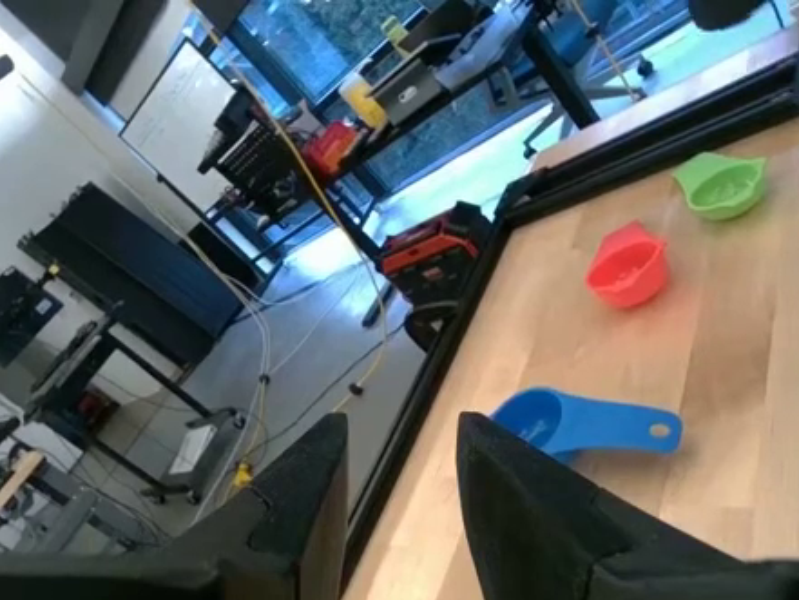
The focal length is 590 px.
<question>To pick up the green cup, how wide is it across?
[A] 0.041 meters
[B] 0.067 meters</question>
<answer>[B] 0.067 meters</answer>
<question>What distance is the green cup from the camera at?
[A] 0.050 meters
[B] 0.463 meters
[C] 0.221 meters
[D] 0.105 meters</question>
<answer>[B] 0.463 meters</answer>
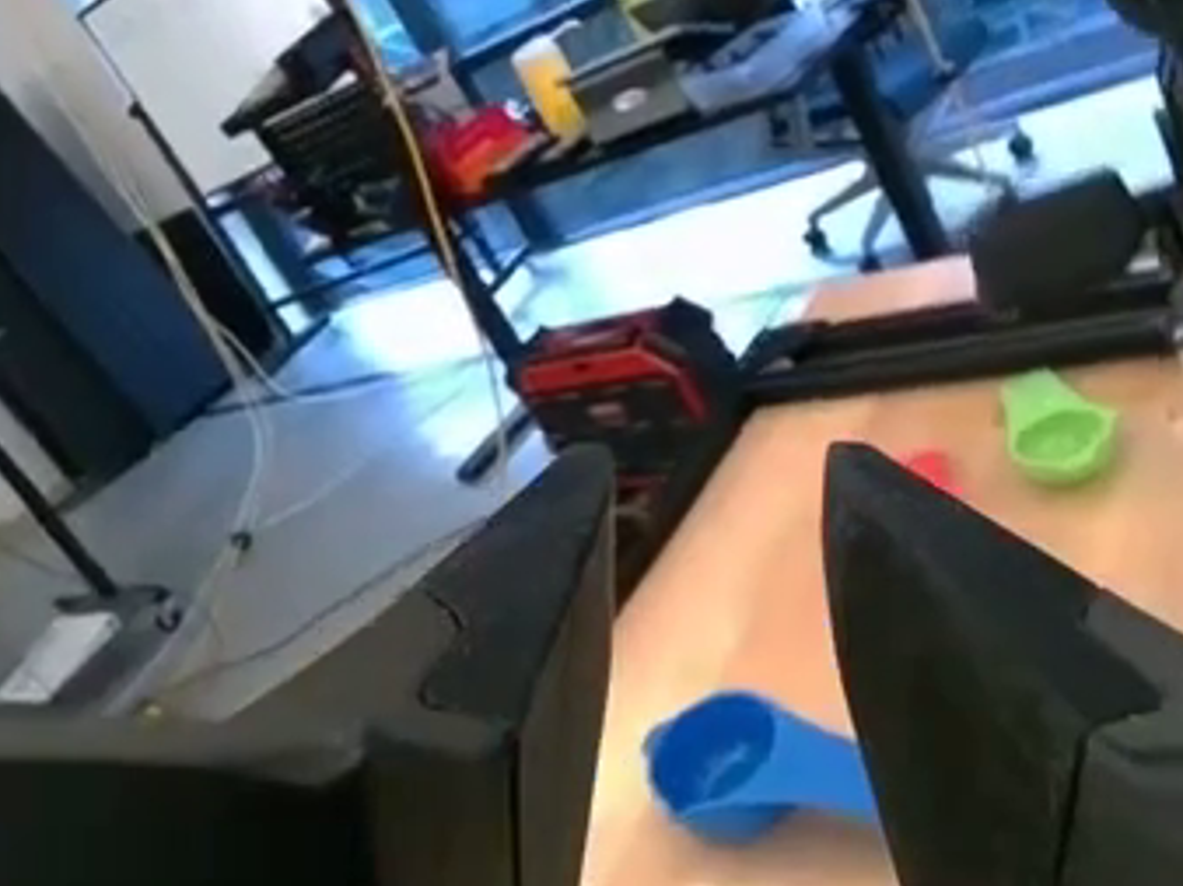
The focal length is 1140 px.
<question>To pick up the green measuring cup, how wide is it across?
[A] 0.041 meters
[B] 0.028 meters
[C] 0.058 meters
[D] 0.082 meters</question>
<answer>[C] 0.058 meters</answer>
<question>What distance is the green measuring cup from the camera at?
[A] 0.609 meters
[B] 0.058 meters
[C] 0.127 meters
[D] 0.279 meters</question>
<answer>[A] 0.609 meters</answer>
